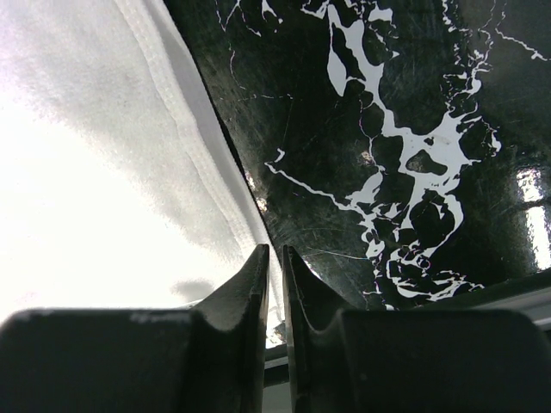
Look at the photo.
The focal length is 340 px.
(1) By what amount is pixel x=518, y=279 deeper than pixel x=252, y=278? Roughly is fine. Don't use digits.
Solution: seventy-four millimetres
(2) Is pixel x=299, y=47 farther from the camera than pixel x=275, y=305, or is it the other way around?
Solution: pixel x=275, y=305
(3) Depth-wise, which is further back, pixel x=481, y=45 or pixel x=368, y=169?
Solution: pixel x=368, y=169
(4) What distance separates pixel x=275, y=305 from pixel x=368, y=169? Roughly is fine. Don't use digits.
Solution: ninety-six millimetres
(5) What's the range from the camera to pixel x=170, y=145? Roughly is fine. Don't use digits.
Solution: one hundred forty-three millimetres
